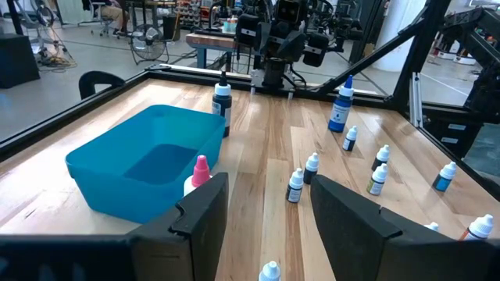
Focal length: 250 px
gap fingertips the food coloring bottles at pixel (x=296, y=186): 8.7 inches
